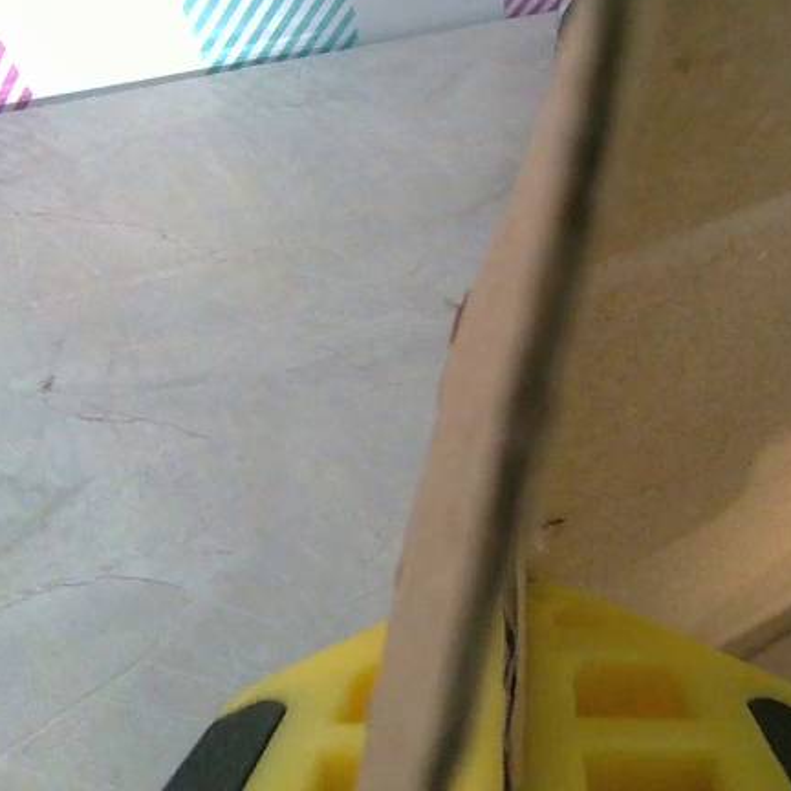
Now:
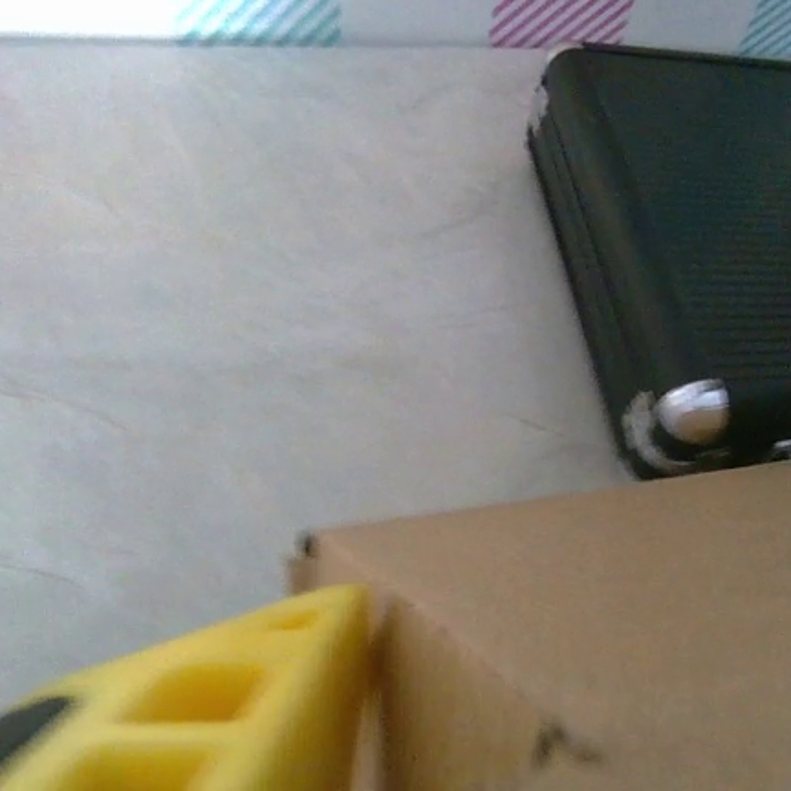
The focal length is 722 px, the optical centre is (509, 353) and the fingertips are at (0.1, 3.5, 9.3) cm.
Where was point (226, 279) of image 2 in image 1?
[281, 285]
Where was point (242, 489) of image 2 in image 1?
[321, 480]
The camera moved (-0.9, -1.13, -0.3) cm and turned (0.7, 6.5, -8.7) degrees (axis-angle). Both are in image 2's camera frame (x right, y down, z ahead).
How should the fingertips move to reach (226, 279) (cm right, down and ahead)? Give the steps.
Match in image 1: (281, 285)
Lens distortion: small
With the camera's turn undone = (281, 285) rotated by (-0.7, -6.5, 8.7) degrees = (201, 250)
Shift in y = 250 - 279 = -29 px
Pixels from centre = 250 - 353 = -103 px
Depth = (focal length × move down - pixels from centre × move ahead) / shift = (722 × (-1.13) - (-103) × (-0.3)) / (-29) = (-815.86 - 30.9) / (-29) = -846.76 / (-29) = 29.2 cm
Right of the camera = (x - centre x) × depth / focal length = (226 - 509) × 29.2 / 722 = -11.4 cm
Down from the camera = (y - centre y) × depth / focal length = (279 - 353) × 29.2 / 722 = -3.0 cm
From the fingertips = (right, down, depth) - fingertips = (-11.4, -3.0, 29.2) - (0.1, 3.5, 9.3) = (-11.5, -6.5, 19.9) cm
Would closing now pinch that exact spot? no
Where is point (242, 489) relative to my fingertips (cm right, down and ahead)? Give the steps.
Match in image 1: (321, 480)
Lens distortion: small
With the camera's turn undone = (321, 480) rotated by (-0.7, -6.5, 8.7) degrees = (212, 457)
Shift in y = 457 - 489 = -32 px
Pixels from centre = 457 - 353 = 104 px
Depth = (focal length × move down - pixels from centre × move ahead) / shift = (722 × (-1.13) - 104 × (-0.3)) / (-32) = (-815.86 - (-31.2)) / (-32) = -784.66 / (-32) = 24.5 cm
Right of the camera = (x - centre x) × depth / focal length = (242 - 509) × 24.5 / 722 = -9.1 cm
Down from the camera = (y - centre y) × depth / focal length = (489 - 353) × 24.5 / 722 = 4.6 cm
From the fingertips = (right, down, depth) - fingertips = (-9.1, 4.6, 24.5) - (0.1, 3.5, 9.3) = (-9.2, 1.1, 15.2) cm
Would closing now pinch that exact spot? no
